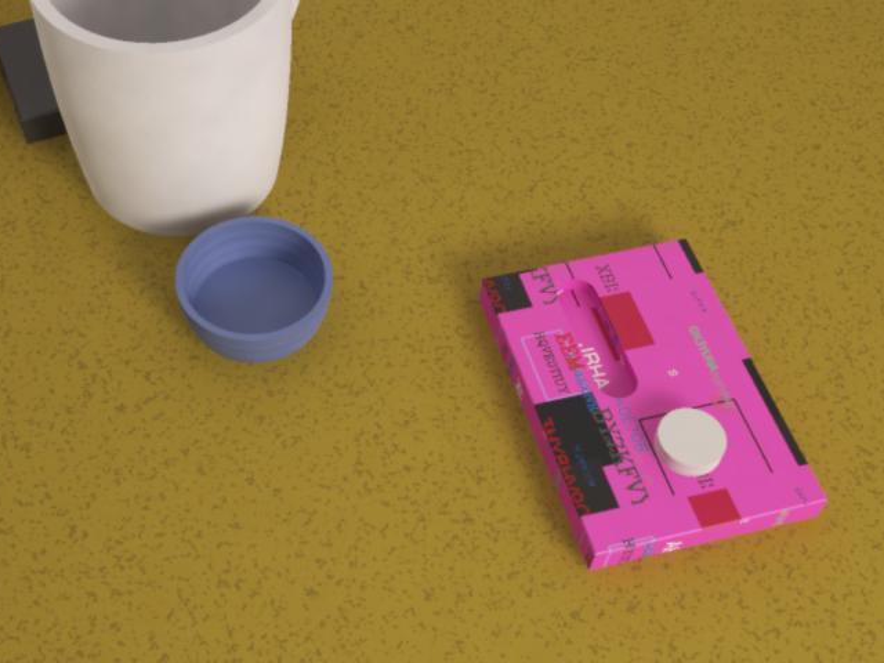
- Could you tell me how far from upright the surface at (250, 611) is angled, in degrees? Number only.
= 90
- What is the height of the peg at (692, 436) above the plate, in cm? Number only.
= 0.7
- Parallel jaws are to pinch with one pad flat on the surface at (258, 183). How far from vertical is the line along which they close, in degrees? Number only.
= 83
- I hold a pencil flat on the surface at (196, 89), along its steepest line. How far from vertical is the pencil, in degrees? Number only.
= 1
